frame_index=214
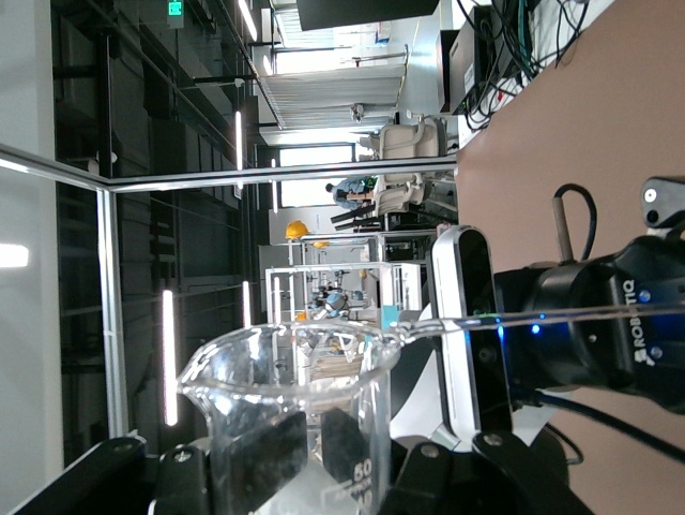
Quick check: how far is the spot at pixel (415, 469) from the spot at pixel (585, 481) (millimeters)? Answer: Best guess: 734 mm.
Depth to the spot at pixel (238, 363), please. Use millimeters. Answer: Depth: 126 mm.
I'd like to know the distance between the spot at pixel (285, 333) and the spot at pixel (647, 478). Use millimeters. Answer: About 613 mm apart.
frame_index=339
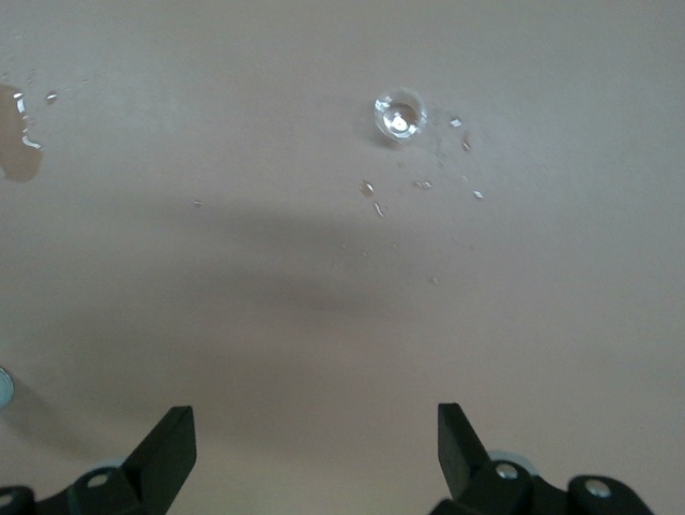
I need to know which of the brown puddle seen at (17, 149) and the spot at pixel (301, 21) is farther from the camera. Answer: The brown puddle seen at (17, 149) sits farther back.
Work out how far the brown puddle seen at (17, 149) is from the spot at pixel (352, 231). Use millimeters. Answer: That's roughly 462 mm.
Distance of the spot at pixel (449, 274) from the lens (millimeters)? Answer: Roughly 498 mm.
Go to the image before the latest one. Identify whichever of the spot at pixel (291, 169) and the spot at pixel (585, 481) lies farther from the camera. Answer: The spot at pixel (291, 169) is further.
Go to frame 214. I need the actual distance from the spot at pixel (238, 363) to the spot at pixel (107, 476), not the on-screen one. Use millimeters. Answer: Best guess: 44 mm.
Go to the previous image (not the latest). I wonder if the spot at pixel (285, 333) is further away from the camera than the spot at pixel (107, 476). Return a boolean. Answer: True
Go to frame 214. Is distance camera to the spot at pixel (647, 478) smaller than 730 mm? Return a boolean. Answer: True
